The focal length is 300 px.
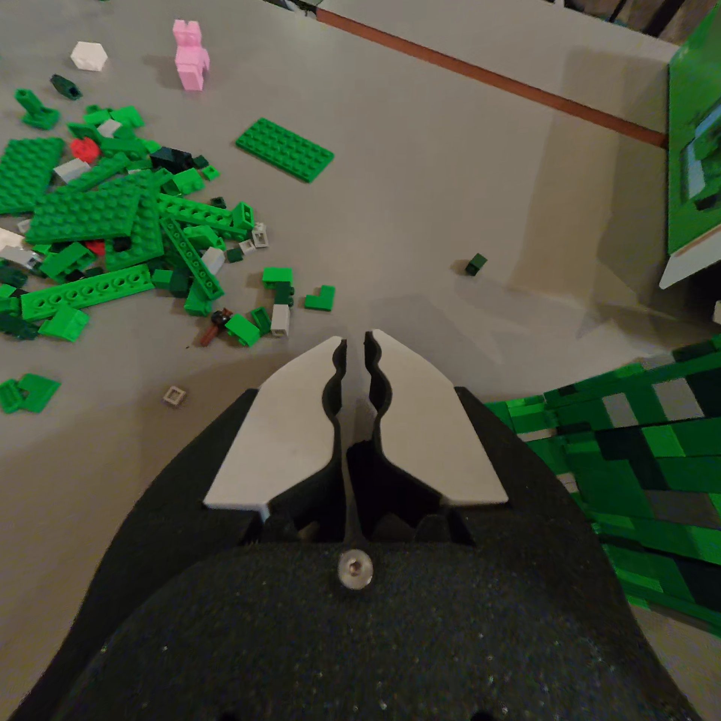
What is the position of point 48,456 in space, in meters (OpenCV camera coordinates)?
(-0.147, 0.045, 0.143)

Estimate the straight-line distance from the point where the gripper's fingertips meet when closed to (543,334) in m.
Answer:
0.122

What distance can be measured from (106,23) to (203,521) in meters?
0.418

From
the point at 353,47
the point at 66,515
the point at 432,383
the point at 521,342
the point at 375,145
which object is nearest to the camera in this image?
the point at 432,383

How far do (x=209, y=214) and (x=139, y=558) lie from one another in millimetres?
200

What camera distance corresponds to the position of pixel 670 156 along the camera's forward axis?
0.243 m

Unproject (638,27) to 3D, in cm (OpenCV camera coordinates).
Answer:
(161.8, -193.2, 175.8)

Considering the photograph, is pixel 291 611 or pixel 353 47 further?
pixel 353 47

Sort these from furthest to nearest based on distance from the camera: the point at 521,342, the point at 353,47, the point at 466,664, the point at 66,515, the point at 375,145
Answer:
the point at 353,47 > the point at 375,145 > the point at 521,342 > the point at 66,515 > the point at 466,664

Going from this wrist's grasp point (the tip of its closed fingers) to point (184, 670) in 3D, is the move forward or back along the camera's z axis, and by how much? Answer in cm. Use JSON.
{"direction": "back", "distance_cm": 10.4}

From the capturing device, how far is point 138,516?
0.061 meters

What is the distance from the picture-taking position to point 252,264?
7.39 inches

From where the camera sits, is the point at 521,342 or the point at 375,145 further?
the point at 375,145

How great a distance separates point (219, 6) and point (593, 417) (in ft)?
1.443

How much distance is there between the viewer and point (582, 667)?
1.58 inches

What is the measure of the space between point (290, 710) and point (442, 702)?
19 mm

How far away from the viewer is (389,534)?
0.142 metres

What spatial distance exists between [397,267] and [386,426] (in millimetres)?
139

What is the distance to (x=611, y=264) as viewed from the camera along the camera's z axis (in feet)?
0.683

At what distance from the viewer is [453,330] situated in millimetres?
182

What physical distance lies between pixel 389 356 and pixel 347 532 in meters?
0.089

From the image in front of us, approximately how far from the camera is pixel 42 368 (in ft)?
0.513

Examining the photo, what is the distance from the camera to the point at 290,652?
4.1 cm

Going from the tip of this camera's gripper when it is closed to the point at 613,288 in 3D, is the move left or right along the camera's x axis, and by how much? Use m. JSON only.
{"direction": "right", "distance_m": 0.170}

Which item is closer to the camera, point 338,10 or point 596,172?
point 596,172

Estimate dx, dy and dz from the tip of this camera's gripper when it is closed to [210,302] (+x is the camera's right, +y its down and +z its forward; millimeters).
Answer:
(-85, -24, 30)

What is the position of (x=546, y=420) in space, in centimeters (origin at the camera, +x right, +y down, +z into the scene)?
(7.1, 2.3, 11.5)
